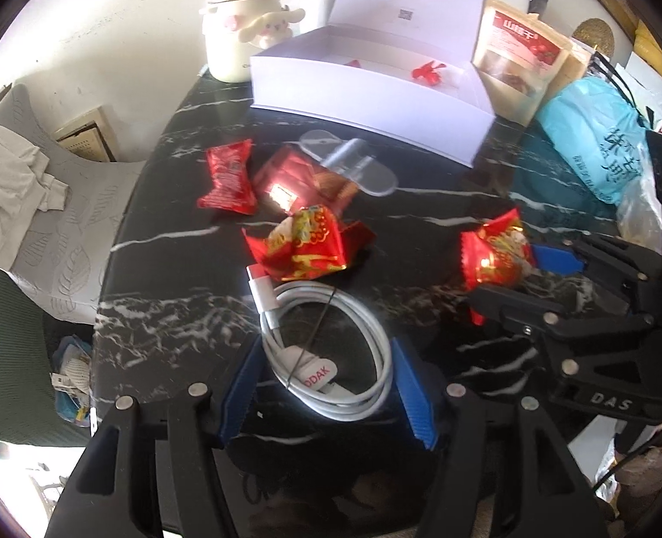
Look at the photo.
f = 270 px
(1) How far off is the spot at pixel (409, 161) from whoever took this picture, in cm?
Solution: 19.4
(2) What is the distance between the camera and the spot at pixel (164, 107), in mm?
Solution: 503
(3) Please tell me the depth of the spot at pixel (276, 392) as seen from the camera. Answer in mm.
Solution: 112
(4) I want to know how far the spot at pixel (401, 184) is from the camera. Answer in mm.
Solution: 180
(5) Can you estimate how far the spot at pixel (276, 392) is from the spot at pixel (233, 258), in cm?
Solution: 7.6
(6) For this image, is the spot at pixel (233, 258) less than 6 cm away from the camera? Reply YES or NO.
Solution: NO
